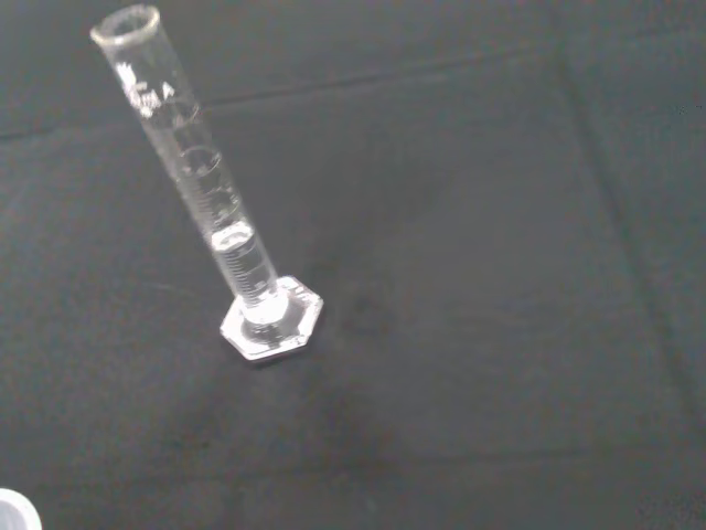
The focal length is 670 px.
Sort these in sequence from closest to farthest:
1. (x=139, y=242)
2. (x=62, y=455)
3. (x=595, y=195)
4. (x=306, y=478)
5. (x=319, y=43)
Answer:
(x=306, y=478)
(x=62, y=455)
(x=595, y=195)
(x=139, y=242)
(x=319, y=43)

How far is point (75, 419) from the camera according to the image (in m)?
0.39

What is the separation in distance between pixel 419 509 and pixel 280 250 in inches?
7.91

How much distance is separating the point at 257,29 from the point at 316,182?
0.839ft

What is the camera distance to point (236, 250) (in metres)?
0.36

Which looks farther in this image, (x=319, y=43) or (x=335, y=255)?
(x=319, y=43)

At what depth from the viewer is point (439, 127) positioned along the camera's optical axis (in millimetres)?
506

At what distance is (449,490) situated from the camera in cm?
31.9

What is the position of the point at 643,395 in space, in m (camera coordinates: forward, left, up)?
(0.331, -0.140, -0.063)

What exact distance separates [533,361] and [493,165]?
0.16 metres

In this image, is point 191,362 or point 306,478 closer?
point 306,478

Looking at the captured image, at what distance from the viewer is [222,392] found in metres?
0.38

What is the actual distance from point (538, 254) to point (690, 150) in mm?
130

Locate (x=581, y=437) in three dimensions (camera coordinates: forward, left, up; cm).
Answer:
(32.3, -10.7, -8.2)

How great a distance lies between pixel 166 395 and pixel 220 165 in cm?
14.7

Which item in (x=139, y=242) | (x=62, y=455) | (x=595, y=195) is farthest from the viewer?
(x=139, y=242)

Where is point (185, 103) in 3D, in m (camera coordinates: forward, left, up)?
(0.295, 0.074, 0.071)

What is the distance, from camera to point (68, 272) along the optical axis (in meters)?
0.48

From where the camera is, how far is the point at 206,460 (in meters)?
0.36

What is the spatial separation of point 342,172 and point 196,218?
6.79 inches

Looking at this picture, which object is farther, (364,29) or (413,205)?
(364,29)

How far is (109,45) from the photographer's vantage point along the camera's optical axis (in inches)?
10.65

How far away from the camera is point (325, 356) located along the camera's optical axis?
0.39 meters
